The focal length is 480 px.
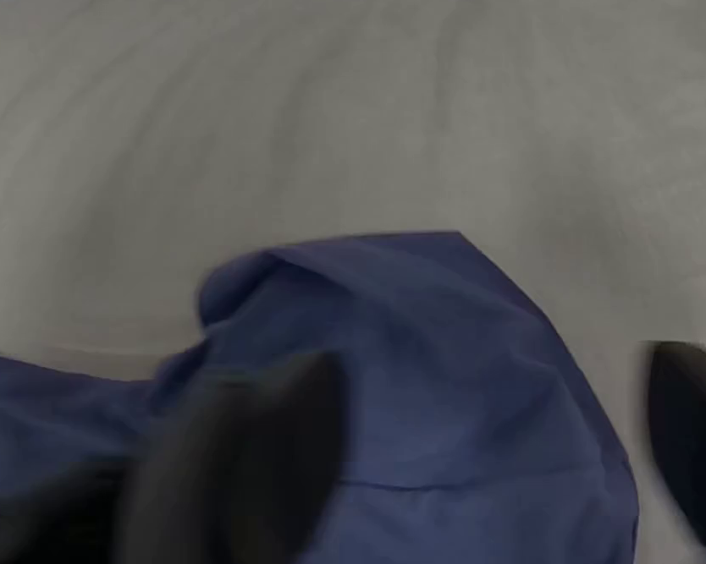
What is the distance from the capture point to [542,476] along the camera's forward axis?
0.167 meters

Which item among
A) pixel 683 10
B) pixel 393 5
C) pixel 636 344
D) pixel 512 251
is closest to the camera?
pixel 636 344

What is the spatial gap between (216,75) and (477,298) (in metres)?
0.303

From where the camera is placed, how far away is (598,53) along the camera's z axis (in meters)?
0.268

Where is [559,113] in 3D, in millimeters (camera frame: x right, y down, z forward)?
(122, -99, 255)

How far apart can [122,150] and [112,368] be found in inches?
7.12

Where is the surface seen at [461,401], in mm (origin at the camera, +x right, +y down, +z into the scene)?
(39, 47, 184)

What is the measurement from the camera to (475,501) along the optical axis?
17.2 cm

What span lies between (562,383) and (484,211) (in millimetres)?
103

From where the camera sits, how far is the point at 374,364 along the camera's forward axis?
0.196 m

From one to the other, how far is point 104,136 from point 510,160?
0.337 meters

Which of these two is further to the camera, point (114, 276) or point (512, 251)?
point (114, 276)

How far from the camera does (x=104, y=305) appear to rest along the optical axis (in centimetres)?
29.1

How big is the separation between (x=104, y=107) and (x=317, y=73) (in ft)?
0.724

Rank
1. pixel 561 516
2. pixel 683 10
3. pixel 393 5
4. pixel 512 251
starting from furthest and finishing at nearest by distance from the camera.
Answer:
pixel 393 5 > pixel 683 10 > pixel 512 251 > pixel 561 516

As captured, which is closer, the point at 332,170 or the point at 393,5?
the point at 332,170

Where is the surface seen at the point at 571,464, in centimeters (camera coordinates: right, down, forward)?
(7.6, 7.4, 16.5)

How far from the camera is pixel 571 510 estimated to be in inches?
6.23

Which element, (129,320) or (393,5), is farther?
(393,5)

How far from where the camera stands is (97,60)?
1.538 ft

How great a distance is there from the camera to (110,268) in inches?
11.99

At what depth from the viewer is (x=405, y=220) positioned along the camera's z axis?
25.6cm

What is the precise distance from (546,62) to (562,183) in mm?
106
